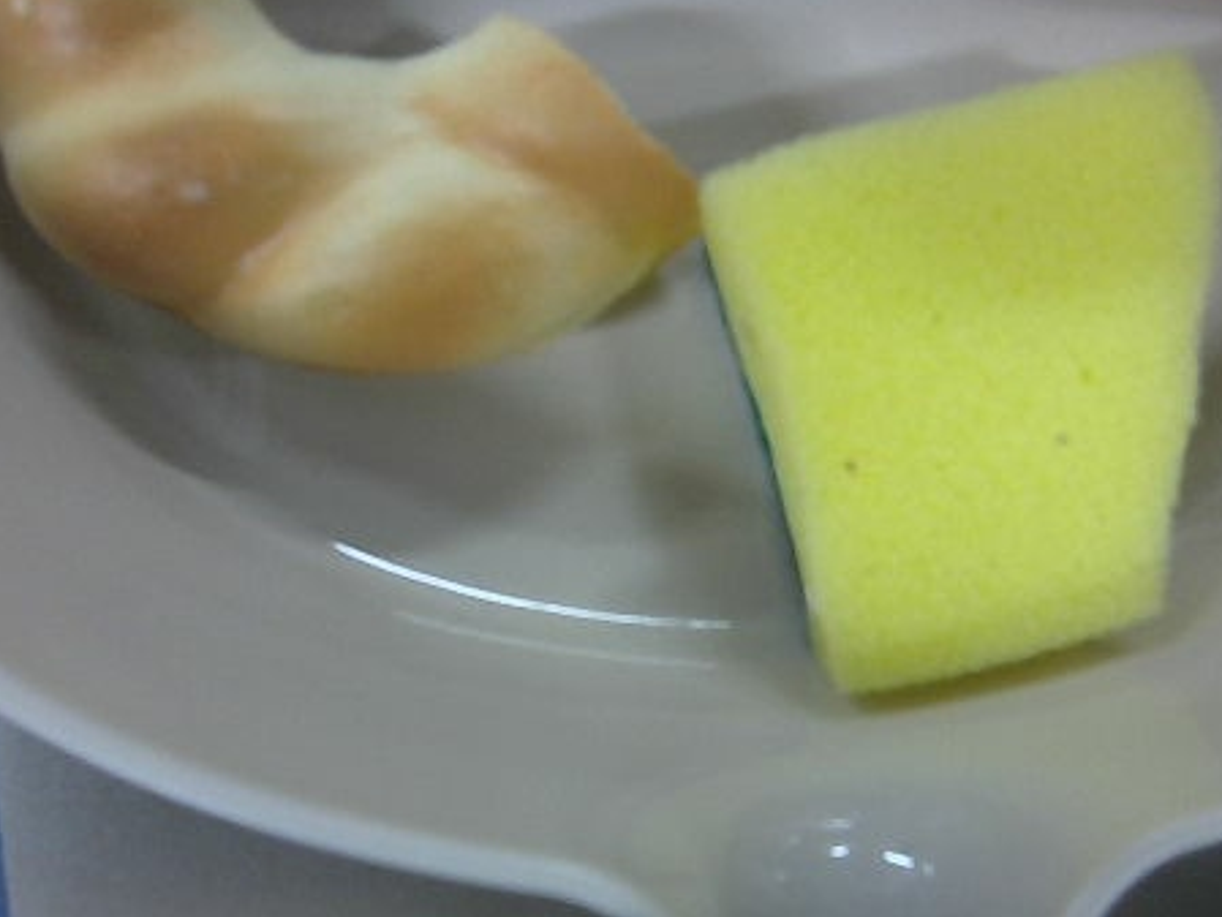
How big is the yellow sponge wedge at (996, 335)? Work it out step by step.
Real size ≈ 6.2 cm
Endpoints: (943, 111), (1069, 643)
Apparent size = √((1069 - 943)² + (643 - 111)²) = 547 px
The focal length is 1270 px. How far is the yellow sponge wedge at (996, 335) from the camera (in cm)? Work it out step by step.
Distance = focal length · real size / apparent size = 1270 · 6.2 / 547 = 14.4 cm
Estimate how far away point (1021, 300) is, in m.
0.141
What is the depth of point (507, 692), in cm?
15.5
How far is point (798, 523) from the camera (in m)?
0.145
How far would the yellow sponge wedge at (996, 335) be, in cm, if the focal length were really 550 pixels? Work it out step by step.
Distance = focal length · real size / apparent size = 550 · 6.2 / 547 = 6.2 cm
